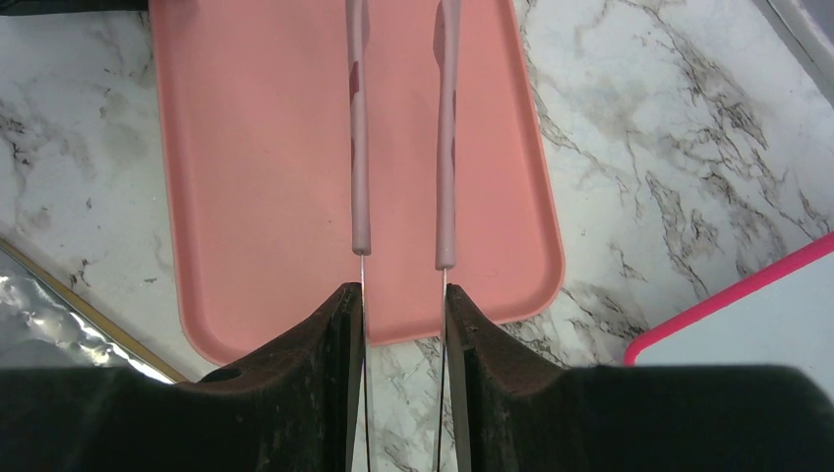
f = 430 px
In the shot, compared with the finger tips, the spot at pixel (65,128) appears higher.
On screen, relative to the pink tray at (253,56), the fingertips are lower.
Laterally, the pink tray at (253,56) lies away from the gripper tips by 0.096 meters to the left.
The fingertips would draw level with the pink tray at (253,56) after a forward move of 0.171 meters.
